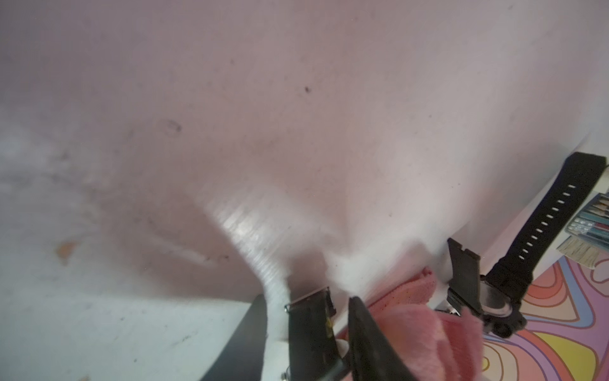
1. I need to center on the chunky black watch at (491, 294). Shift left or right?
right
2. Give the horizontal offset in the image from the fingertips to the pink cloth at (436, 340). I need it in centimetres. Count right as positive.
7.6
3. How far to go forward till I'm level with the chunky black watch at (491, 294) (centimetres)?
7.1
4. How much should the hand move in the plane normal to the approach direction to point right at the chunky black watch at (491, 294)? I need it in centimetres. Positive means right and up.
17.2, -8.3
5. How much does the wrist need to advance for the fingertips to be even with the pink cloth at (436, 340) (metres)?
0.011
